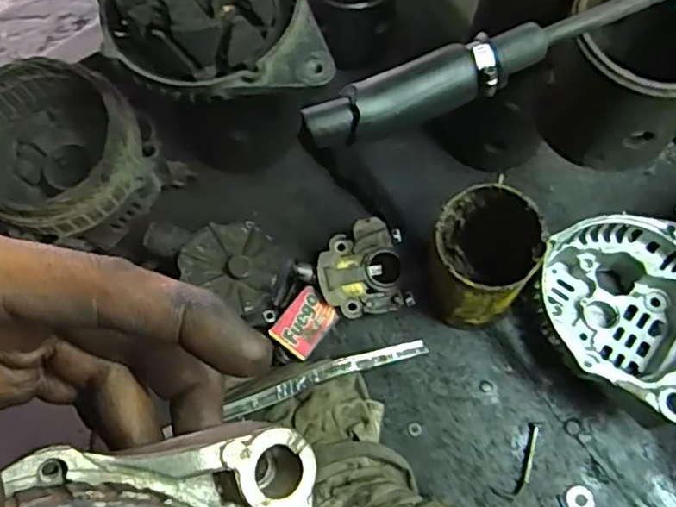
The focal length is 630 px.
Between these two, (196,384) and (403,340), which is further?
(403,340)

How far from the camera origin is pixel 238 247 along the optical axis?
49.5 cm

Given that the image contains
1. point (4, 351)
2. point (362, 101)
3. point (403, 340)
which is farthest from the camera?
point (403, 340)

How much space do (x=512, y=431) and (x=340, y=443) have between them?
0.135m

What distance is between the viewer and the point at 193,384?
199 millimetres

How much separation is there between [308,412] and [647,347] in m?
0.273

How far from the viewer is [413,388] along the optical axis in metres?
0.503

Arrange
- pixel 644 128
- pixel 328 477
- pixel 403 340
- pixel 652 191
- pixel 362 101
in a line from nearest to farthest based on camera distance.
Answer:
pixel 362 101 → pixel 644 128 → pixel 328 477 → pixel 403 340 → pixel 652 191

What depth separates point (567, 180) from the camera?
1.880ft

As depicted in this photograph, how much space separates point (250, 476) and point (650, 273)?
0.426 meters

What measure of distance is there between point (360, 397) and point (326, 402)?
0.029 meters

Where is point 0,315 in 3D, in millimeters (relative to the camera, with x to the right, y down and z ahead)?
(-89, 16, 163)

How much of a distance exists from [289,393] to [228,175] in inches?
8.30

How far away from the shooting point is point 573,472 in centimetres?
47.5

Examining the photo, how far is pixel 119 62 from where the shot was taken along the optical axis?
1.395 feet

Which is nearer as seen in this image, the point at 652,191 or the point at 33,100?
the point at 33,100

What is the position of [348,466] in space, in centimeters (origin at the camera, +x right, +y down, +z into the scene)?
(0.8, 16.1, 46.8)

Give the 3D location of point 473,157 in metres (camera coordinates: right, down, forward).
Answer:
(0.118, -0.084, 0.559)

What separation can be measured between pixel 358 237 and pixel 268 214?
99mm

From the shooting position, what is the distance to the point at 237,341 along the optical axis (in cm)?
16.3

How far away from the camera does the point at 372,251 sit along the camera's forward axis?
1.695ft

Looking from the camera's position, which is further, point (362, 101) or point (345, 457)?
point (345, 457)

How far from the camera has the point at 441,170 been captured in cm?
56.7
